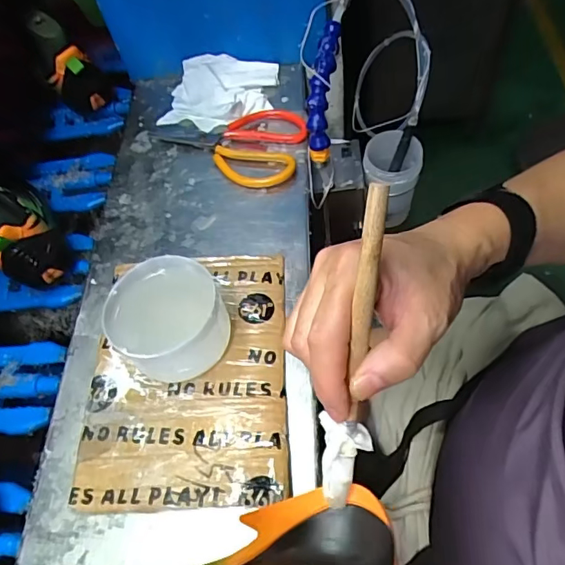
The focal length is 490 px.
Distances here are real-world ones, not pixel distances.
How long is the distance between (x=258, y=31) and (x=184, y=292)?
0.50 metres

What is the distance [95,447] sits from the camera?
416mm

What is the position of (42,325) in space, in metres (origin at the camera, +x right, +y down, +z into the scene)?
(-0.335, 0.060, 0.680)

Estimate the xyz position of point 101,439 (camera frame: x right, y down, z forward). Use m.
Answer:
(-0.155, 0.135, 0.419)

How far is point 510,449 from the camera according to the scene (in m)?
0.31

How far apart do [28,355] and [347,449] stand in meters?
0.41

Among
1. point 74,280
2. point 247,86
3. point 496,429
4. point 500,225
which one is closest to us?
point 500,225

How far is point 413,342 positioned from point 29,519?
1.180 feet

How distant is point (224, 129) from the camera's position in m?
0.62

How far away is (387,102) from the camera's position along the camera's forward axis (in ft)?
4.69

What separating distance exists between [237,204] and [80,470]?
0.31 m

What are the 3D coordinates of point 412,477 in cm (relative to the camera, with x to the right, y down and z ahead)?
(13.0, 19.6, 49.1)

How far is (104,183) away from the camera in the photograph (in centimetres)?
65.4

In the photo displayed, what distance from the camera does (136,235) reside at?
0.55 meters

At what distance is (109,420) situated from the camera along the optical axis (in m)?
0.43

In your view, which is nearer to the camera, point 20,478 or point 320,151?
point 320,151

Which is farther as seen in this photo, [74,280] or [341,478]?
[74,280]

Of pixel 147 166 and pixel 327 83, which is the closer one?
pixel 327 83

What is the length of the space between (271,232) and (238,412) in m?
0.20

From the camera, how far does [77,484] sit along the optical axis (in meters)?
0.40

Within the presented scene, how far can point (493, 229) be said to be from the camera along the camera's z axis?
0.30 m

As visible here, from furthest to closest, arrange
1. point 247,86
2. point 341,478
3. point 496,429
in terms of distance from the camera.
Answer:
1. point 247,86
2. point 496,429
3. point 341,478

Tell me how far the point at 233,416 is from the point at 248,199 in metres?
0.26
